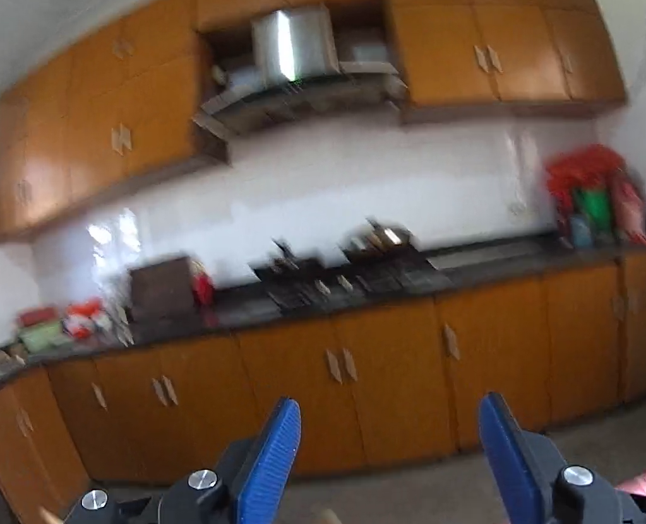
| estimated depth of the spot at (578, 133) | 179.1 centimetres |
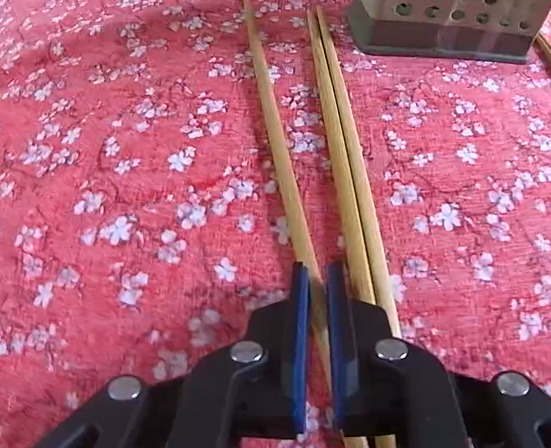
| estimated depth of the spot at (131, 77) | 19.6 centimetres |
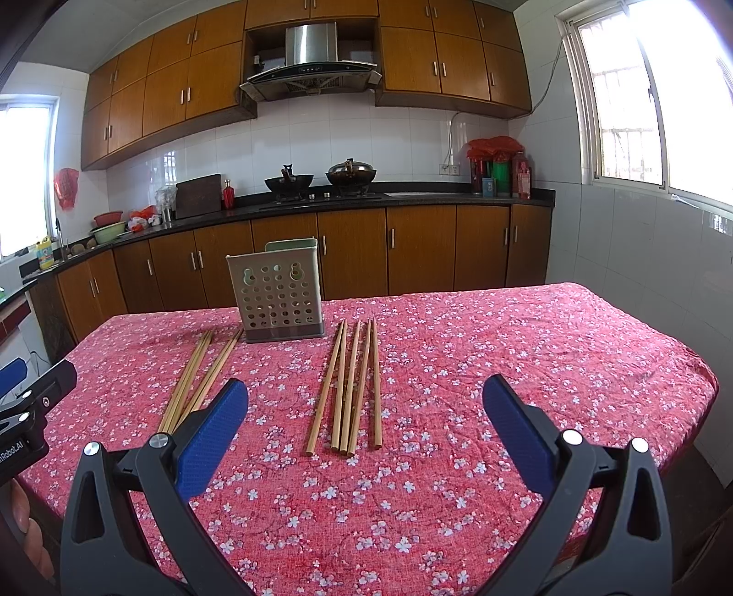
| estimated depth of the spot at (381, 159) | 195.6 centimetres |
